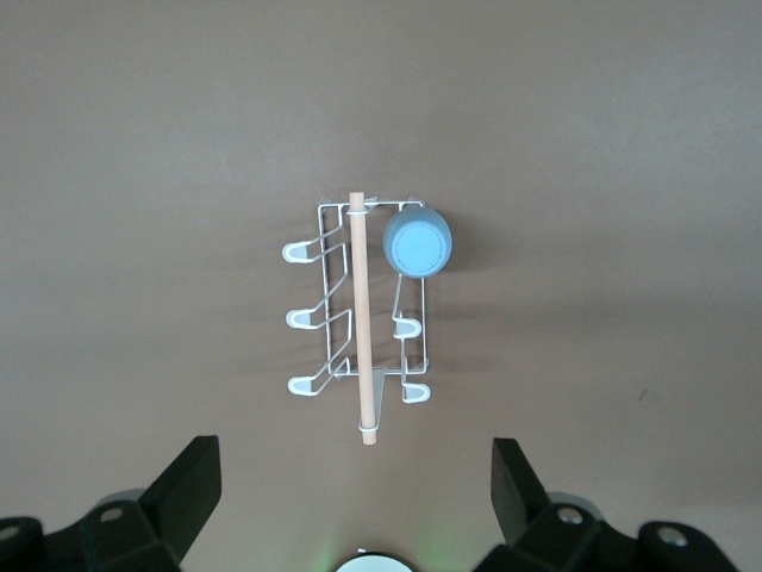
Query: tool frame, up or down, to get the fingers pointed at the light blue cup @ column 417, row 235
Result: up
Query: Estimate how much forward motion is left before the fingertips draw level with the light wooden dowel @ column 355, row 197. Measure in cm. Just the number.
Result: 26.4
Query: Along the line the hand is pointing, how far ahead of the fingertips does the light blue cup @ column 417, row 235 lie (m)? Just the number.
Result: 0.282
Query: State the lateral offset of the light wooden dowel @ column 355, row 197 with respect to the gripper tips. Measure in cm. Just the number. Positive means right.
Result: -1.7
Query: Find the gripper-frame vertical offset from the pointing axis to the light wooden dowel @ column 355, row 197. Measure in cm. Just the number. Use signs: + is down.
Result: -12.4
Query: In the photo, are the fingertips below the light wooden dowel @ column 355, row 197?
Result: yes
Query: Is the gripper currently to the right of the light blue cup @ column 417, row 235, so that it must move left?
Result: no
